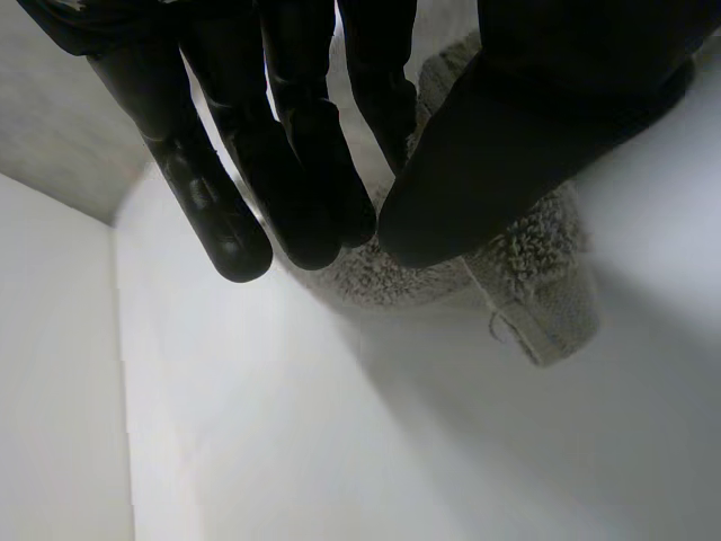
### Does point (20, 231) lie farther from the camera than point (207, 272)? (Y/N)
Y

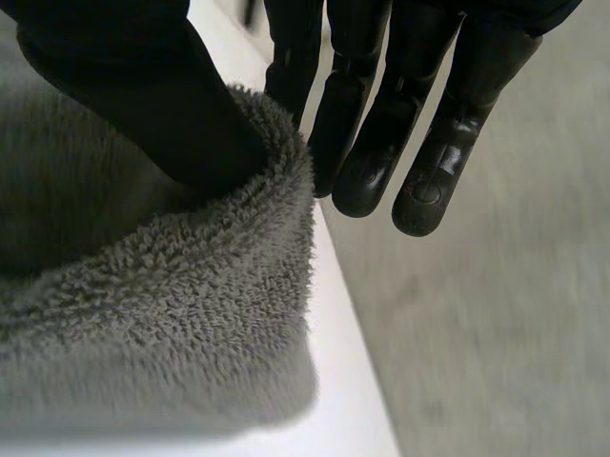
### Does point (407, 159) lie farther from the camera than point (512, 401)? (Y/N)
Y

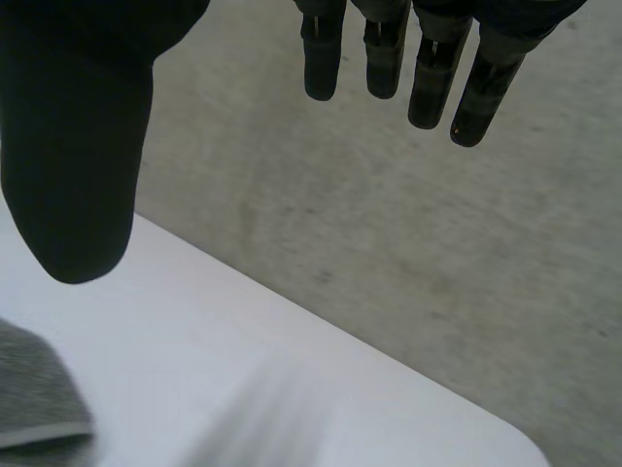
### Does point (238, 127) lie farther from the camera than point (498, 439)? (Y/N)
Y

